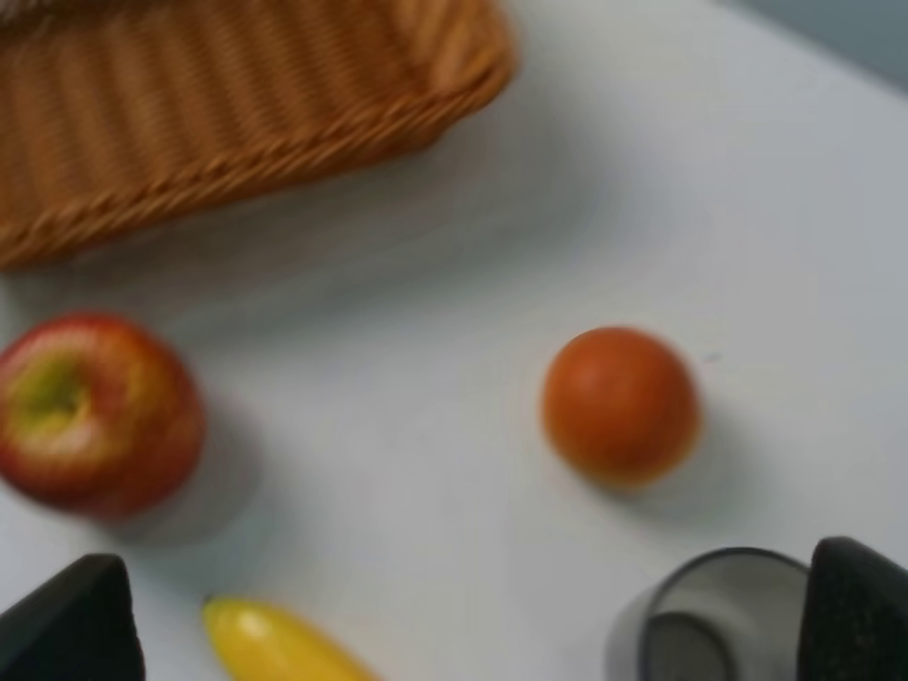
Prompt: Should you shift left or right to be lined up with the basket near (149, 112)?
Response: left

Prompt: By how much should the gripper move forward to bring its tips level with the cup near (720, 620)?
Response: 17.3 cm

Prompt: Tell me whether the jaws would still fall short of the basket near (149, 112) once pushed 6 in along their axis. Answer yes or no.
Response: yes

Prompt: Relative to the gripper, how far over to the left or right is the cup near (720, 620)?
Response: right 10.2 cm

